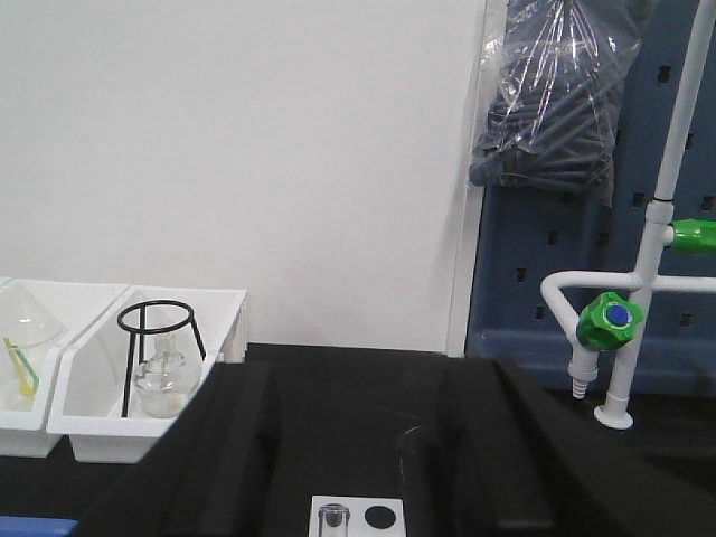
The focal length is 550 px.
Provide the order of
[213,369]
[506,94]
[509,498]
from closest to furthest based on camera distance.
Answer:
[509,498], [213,369], [506,94]

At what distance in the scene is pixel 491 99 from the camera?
2.183 feet

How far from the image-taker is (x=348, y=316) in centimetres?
82.3

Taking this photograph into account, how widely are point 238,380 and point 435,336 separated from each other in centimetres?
74.7

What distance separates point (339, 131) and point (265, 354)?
33.7cm

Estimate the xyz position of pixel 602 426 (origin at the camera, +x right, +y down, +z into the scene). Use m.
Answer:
(0.300, 0.212, 0.684)

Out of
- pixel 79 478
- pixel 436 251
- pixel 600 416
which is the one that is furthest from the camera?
pixel 436 251

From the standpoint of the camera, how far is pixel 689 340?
783mm

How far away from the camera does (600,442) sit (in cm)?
7.9

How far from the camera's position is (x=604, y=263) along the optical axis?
756mm

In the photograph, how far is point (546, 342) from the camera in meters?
0.775

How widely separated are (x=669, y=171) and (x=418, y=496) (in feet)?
1.386

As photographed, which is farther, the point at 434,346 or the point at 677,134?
the point at 434,346

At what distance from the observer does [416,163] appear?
2.456 ft

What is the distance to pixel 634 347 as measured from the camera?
0.649 metres

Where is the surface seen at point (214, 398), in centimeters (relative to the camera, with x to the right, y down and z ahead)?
(-2.5, 2.6, 9.8)

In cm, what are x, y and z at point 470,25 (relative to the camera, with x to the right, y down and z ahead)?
(14.1, -28.4, 69.3)

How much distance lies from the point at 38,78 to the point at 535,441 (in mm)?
816

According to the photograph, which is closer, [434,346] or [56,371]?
[56,371]

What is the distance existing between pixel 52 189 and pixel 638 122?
77.6 cm

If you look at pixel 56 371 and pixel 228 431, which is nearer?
pixel 228 431

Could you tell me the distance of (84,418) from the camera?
55.0cm

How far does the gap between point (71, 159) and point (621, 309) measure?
695 mm
